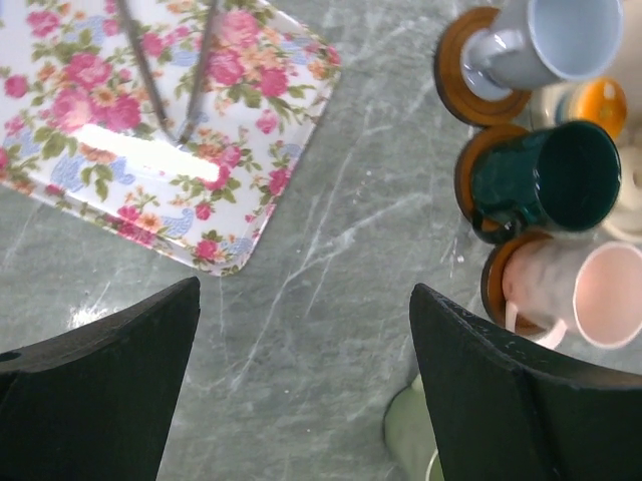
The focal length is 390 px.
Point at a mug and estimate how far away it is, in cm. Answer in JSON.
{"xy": [552, 179], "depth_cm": 36.9}
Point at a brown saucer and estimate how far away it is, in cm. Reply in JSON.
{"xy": [471, 109], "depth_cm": 36.8}
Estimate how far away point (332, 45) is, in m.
0.340
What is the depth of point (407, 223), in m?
0.370
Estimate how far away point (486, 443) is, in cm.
7.9
